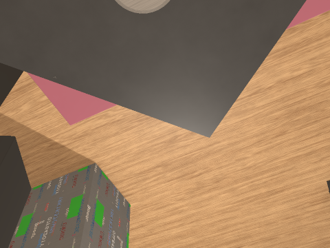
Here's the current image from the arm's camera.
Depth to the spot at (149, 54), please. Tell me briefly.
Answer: 18.0 inches or so.
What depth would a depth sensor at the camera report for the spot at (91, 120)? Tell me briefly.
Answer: Close to 53.9 inches.
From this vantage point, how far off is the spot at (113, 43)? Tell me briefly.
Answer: That's 17.4 inches.
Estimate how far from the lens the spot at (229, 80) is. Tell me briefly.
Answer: 19.2 inches from the camera.
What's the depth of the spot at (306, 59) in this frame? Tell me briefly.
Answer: The depth is 49.3 inches.
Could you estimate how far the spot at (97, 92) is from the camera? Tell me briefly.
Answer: 19.2 inches.
